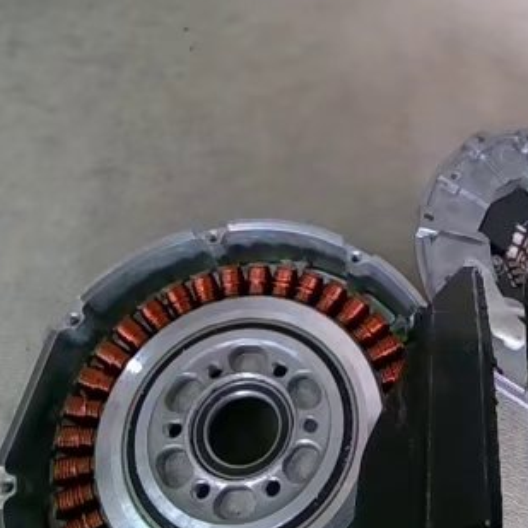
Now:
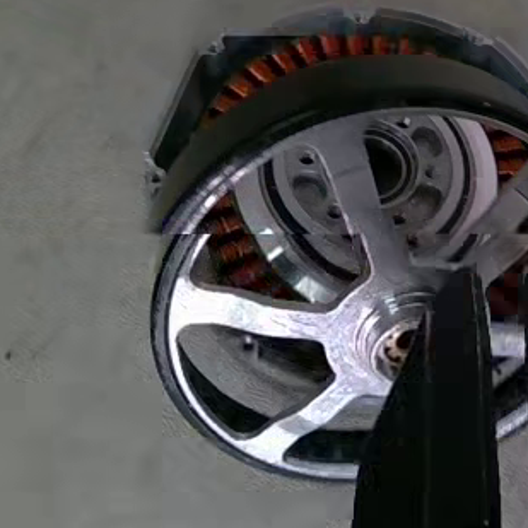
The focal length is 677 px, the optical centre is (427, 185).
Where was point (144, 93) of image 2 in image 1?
[31, 350]
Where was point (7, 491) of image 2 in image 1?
out of view
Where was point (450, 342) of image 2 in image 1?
on the gripper
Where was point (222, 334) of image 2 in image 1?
out of view
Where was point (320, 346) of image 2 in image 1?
out of view
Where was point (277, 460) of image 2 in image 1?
out of view
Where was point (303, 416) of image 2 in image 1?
out of view
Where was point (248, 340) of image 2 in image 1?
out of view
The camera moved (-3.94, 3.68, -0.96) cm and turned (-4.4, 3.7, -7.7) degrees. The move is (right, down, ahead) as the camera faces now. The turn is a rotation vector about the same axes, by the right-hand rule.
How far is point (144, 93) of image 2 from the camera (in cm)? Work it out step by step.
In image 1: (31, 350)
Lens distortion: too large to triangulate
Depth by eye ~ 16.6 cm
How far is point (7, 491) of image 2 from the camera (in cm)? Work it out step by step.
In image 1: out of view, so can't triangulate
Depth by eye ~ 12.9 cm
